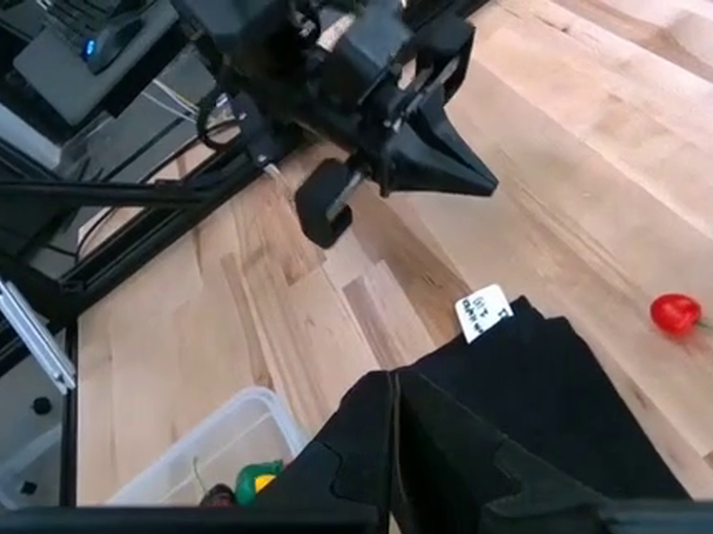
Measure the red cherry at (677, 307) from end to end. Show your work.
Actual size ≈ 2.3 cm
Opposite edges: (665, 332), (684, 294)
Size in the image = √((684 − 665)² + (332 − 294)²) = 42 px
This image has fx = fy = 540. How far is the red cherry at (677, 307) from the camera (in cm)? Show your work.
Distance = focal length × actual size / size in the image = 540 × 2.3 / 42 = 29.6 cm
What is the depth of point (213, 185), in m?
0.619
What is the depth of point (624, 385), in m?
0.313
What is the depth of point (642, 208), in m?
0.363
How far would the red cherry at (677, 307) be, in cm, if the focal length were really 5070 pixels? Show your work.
Distance = focal length × actual size / size in the image = 5070 × 2.3 / 42 = 277.6 cm
